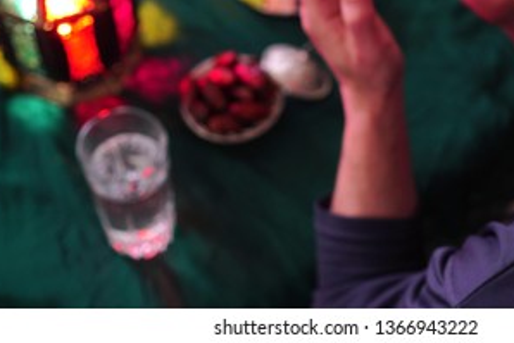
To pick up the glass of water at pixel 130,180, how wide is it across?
6.1 cm

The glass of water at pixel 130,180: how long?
12.0 cm

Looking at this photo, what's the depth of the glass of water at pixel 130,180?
110.4 cm

